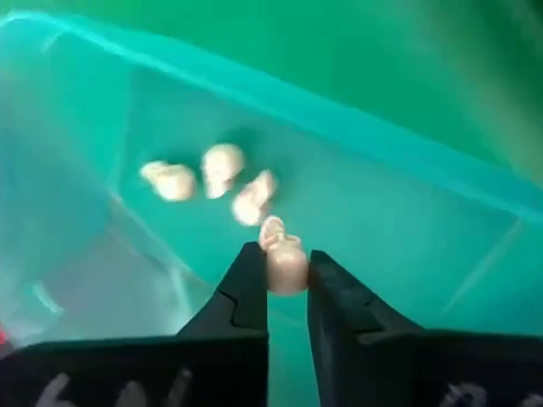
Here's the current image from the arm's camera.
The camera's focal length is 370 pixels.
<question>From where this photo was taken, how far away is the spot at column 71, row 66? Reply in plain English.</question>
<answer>It's 15.6 cm away.</answer>
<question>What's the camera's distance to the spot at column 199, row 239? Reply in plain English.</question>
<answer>18.5 cm or so.</answer>
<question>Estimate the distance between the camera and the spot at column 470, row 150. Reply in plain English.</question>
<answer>Roughly 14.0 cm.</answer>
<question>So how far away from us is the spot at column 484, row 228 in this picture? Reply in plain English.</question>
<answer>Estimated at 15.0 cm.</answer>
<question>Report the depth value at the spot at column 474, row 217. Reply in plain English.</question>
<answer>I'd estimate 15.0 cm.</answer>
